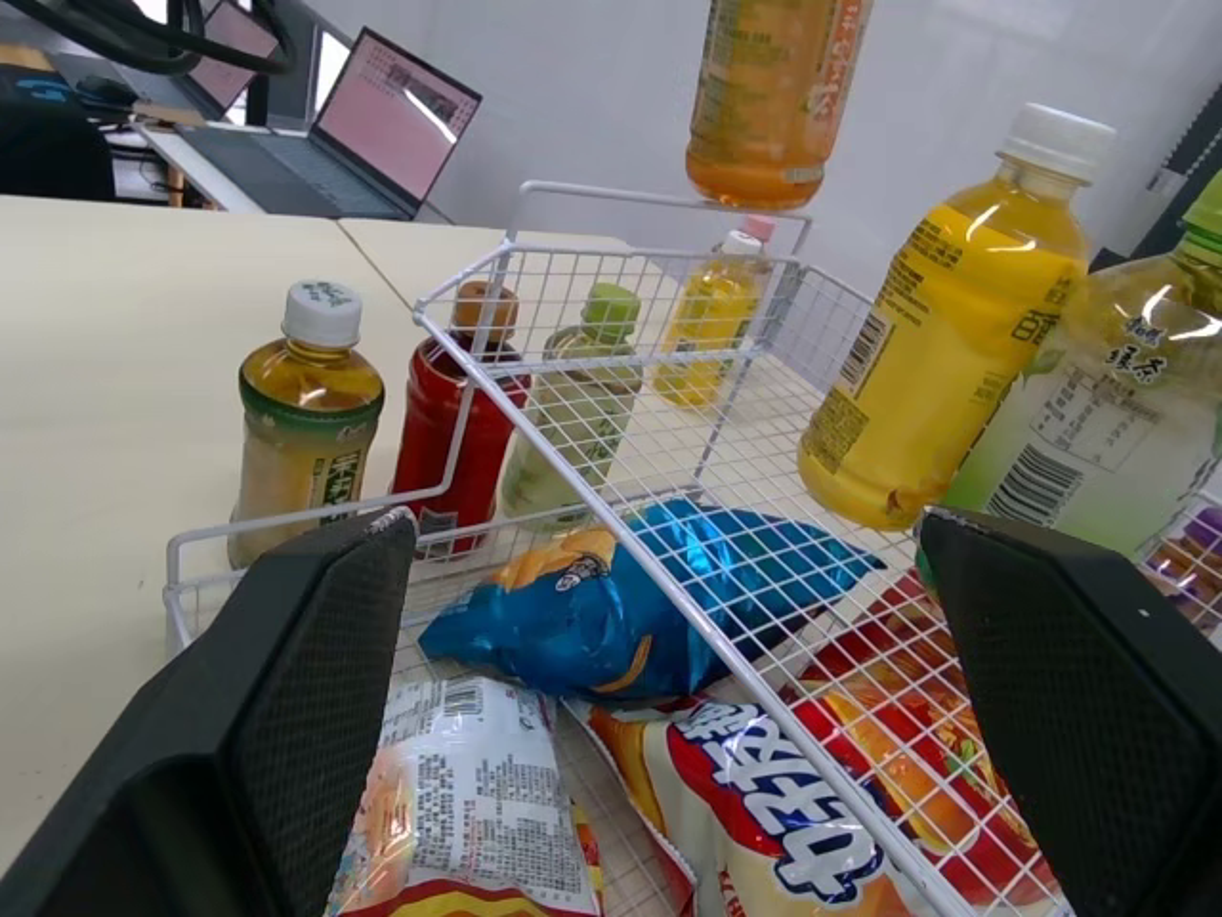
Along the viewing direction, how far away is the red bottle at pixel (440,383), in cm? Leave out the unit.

35.4

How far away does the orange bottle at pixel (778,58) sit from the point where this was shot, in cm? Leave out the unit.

26.6

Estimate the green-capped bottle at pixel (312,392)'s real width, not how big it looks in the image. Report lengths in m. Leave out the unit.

0.054

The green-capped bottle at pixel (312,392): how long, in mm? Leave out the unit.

97

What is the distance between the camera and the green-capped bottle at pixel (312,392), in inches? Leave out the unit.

12.0

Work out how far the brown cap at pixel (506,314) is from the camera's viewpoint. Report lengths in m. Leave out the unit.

0.305

